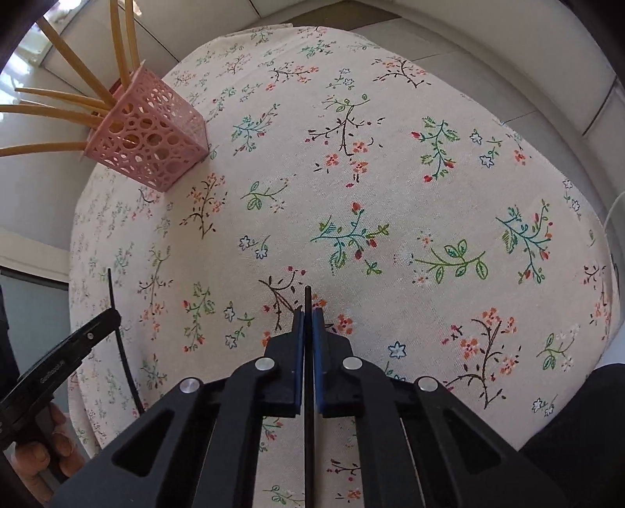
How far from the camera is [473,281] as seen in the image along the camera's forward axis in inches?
4.15

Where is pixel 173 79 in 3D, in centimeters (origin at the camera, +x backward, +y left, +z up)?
(-27.0, 22.5, 29.7)

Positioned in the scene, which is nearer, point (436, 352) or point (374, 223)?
point (436, 352)

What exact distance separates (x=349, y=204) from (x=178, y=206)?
0.15m

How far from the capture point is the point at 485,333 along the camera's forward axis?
97 mm

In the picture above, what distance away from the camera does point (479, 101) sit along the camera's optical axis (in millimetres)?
119

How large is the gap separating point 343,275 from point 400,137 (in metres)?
0.10

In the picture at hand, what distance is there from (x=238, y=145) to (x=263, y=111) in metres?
0.04

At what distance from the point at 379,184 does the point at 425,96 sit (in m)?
0.09

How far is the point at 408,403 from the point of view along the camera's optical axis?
63 millimetres

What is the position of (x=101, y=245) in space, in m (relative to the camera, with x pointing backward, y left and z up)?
(-0.244, 0.289, 0.018)

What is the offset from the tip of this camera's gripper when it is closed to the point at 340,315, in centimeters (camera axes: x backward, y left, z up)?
(0.3, -1.6, 0.6)

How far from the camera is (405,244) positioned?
0.401 feet

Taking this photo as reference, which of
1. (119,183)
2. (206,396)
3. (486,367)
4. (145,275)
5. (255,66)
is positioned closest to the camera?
(206,396)

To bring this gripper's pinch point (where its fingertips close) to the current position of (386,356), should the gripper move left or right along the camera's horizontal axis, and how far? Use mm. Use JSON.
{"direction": "right", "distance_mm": 39}

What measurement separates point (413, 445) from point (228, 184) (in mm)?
191

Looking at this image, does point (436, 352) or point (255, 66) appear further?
point (255, 66)

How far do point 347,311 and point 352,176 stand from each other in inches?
3.15

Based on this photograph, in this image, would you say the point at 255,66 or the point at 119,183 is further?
the point at 119,183

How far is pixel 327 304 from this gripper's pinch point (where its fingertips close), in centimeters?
1.4

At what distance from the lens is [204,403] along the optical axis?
0.06m

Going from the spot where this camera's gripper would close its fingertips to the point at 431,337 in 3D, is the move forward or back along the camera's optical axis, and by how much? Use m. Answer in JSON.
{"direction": "back", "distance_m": 0.022}

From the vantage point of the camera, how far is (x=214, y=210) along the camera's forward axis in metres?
0.17

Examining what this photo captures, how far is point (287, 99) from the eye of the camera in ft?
0.57

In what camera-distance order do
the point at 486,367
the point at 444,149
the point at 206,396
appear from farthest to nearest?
the point at 444,149 → the point at 486,367 → the point at 206,396

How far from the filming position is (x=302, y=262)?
0.14m

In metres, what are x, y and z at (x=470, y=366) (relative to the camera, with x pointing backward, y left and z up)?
(-0.096, -0.085, -0.057)
